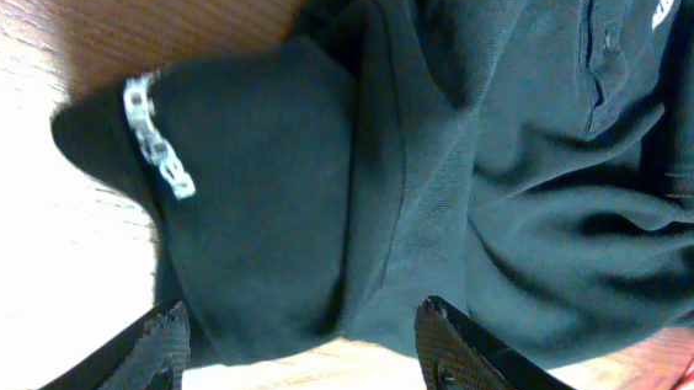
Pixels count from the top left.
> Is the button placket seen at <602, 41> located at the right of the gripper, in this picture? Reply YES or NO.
YES
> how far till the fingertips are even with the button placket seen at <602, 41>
12.9 centimetres
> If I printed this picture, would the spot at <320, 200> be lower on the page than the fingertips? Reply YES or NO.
NO
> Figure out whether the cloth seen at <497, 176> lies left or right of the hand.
Right
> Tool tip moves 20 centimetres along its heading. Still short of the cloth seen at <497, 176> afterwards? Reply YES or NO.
NO
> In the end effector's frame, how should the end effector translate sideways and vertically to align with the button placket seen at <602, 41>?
Right: 14.5 centimetres, then up: 4.7 centimetres
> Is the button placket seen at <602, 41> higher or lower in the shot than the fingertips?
Higher
